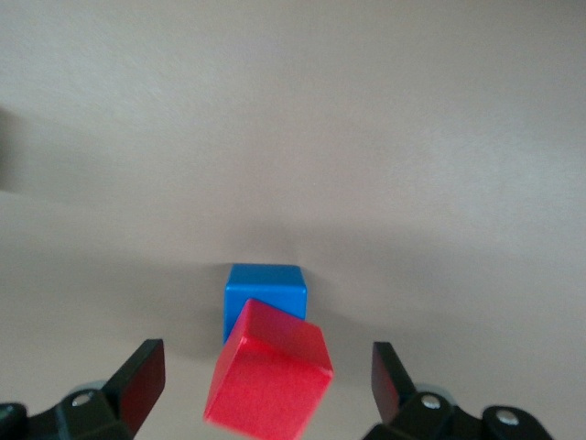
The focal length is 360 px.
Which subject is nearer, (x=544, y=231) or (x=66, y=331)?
(x=66, y=331)

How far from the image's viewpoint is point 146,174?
240 millimetres

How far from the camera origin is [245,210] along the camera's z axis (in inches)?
9.84

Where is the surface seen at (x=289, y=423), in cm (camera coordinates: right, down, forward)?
(-0.3, 9.7, 16.9)

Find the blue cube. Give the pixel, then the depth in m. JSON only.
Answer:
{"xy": [265, 291], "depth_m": 0.213}

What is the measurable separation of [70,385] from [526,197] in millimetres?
371

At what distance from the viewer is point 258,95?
0.24m

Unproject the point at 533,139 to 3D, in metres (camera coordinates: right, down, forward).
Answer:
(0.177, -0.061, 0.260)

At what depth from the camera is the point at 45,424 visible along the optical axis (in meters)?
0.10

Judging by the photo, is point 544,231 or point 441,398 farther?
point 544,231

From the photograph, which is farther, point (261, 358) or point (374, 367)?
point (261, 358)

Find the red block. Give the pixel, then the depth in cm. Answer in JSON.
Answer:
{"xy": [267, 374], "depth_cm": 16.4}

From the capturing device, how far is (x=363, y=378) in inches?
11.01

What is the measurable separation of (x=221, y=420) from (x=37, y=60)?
0.24 meters

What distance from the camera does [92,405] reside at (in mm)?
104

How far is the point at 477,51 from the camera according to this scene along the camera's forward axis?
0.809 ft

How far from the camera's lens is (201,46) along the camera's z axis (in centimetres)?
23.1

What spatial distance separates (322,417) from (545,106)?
29.1cm

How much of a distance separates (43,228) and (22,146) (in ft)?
0.18
